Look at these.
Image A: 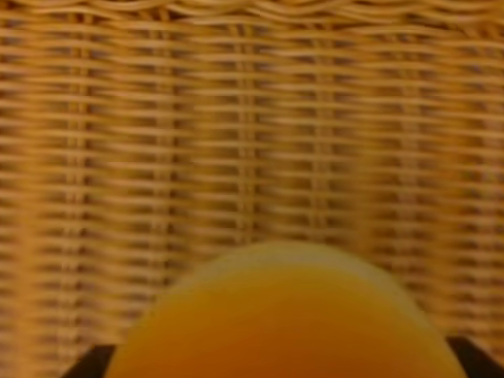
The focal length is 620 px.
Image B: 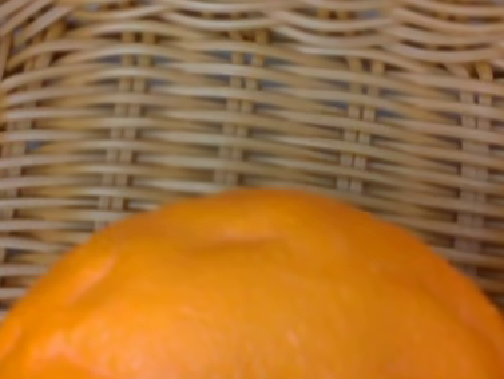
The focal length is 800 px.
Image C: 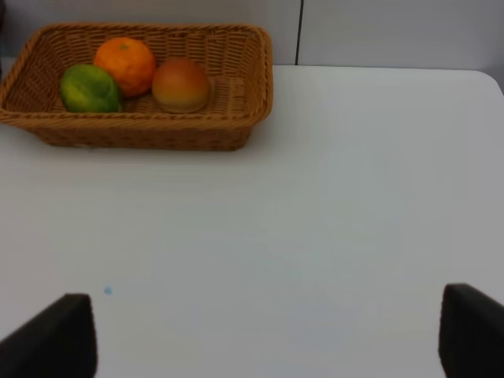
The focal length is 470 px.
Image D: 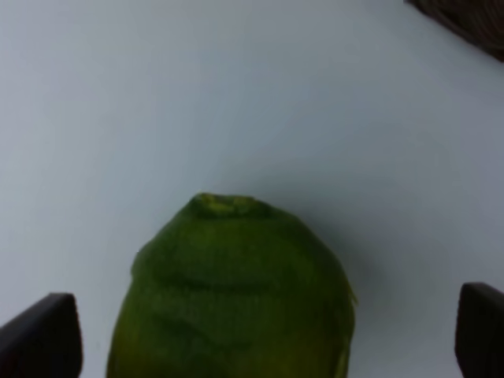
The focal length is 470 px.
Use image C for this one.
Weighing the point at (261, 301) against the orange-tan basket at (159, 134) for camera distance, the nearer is the point at (261, 301).
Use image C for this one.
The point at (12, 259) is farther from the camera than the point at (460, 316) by 346 millimeters.
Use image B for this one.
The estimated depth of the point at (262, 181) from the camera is 175 millimeters.
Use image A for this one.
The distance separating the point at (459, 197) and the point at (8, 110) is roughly 140 millimeters.
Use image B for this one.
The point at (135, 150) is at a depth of 176 millimeters.
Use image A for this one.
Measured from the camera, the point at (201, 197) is 190 millimeters away.
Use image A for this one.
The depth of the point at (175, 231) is 192 millimeters.
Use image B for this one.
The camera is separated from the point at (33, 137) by 176 millimeters.
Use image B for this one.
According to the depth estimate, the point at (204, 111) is 175 millimeters from the camera.
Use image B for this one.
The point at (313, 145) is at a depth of 175 millimeters.
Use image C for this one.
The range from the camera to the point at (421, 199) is 503 millimeters.
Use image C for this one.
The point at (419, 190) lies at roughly 511 millimeters from the camera.
